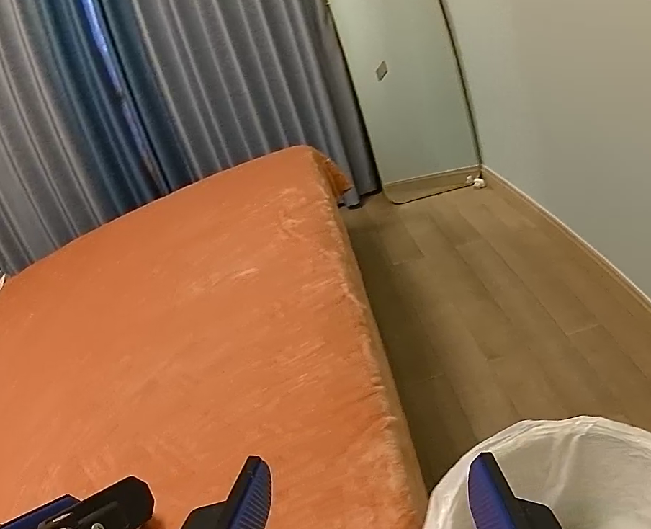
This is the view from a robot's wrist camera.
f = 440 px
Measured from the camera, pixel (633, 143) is 91.8 centimetres away.
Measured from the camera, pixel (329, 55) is 184.7 centimetres away.
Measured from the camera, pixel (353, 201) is 211.1 centimetres away.
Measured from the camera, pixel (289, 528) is 35.8 centimetres away.
